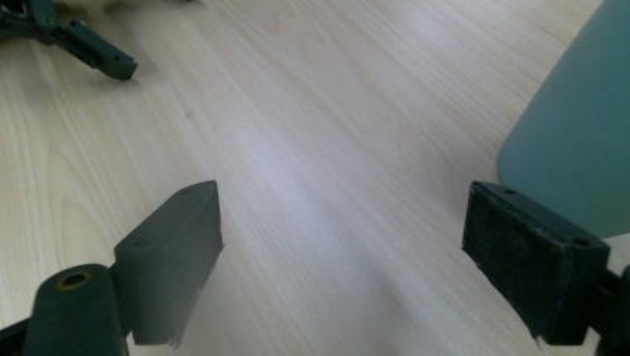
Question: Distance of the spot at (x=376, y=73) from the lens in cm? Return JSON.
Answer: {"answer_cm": 22.0}

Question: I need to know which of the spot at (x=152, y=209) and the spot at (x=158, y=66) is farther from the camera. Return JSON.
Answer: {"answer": "spot at (x=158, y=66)"}

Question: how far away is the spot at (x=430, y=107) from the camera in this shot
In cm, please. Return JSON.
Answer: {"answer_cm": 20.6}

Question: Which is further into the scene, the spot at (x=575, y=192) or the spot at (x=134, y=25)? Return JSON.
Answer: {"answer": "spot at (x=134, y=25)"}

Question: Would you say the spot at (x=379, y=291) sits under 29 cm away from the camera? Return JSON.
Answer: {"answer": true}

